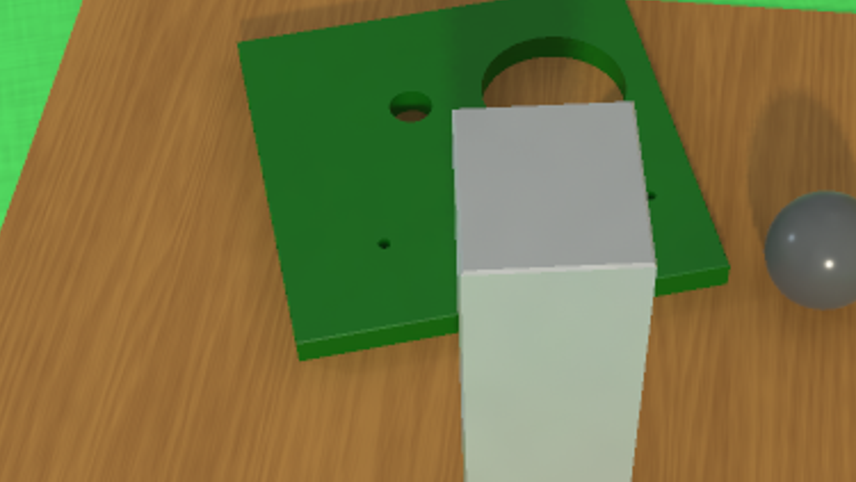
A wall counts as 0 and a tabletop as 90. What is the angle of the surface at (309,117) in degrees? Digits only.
90
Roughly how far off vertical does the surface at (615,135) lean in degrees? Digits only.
90
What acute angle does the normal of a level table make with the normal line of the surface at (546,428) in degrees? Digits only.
90
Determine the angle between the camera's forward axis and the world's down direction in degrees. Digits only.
40
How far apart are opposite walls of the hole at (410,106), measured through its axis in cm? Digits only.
1.6
